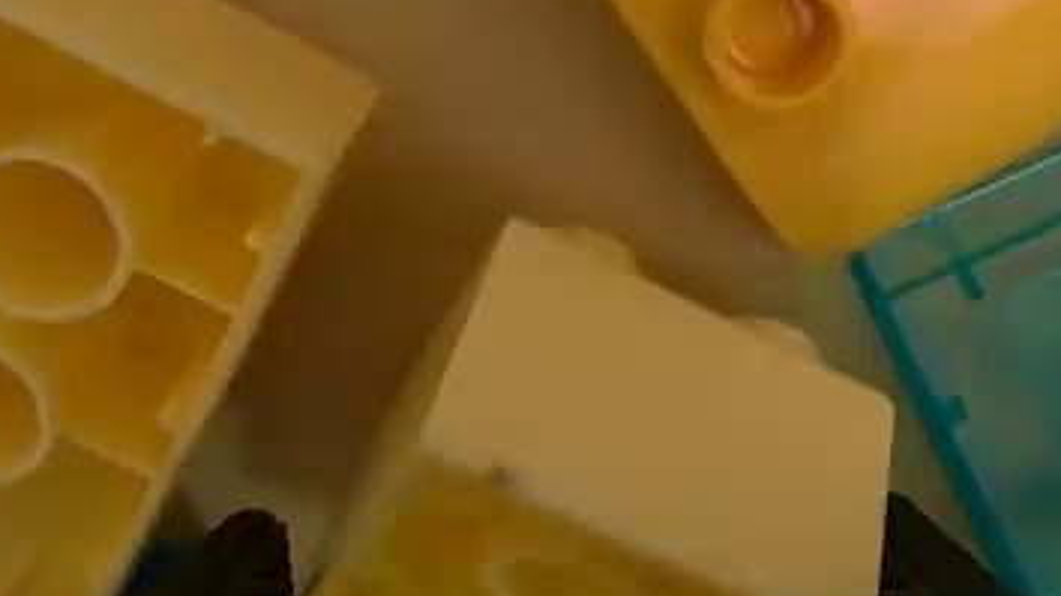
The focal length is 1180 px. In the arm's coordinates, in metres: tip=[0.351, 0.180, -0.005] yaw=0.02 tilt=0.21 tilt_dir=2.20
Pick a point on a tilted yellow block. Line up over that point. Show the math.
Tilted yellow block: at (630, 435)
Going straight down, the gripper lands at: (571, 567)
Error right in the picture ≈ 0.005 m
Error up in the picture ≈ 0.020 m
Picture right, in the arm's axes = (cos(yaw), sin(yaw)) = (cos(0.02), sin(0.02)) = (1.000, 0.020)
Picture up, in the arm's axes = (-sin(yaw), cos(yaw)) = (-0.020, 1.000)
Move = error right × picture right + error up × picture up = 0.005 × (1.000, 0.020) + 0.020 × (-0.020, 1.000) = (0.005, 0.020) m
Goal = tip + move = (0.351, 0.180) + (0.005, 0.020) = (0.356, 0.200) m
Distance to move = √(0.005² + 0.020²) = 0.021 m
Already lined up (within 0.02 m)? 0.021 ≥ 0.02, so no
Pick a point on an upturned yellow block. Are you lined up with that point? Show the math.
Upturned yellow block: at (16, 256)
Going straight down, the gripper lands at: (571, 567)
Error right in the picture ≈ -0.040 m
Error up in the picture ≈ 0.029 m
Picture right, in the arm's axes = (cos(yaw), sin(yaw)) = (cos(0.02), sin(0.02)) = (1.000, 0.020)
Picture up, in the arm's axes = (-sin(yaw), cos(yaw)) = (-0.020, 1.000)
Move = error right × picture right + error up × picture up = -0.040 × (1.000, 0.020) + 0.029 × (-0.020, 1.000) = (-0.041, 0.028) m
Goal = tip + move = (0.351, 0.180) + (-0.041, 0.028) = (0.310, 0.208) m
Distance to move = √((-0.041)² + 0.028²) = 0.050 m
Lined up (within 0.02 m)? 0.050 ≥ 0.02, so no
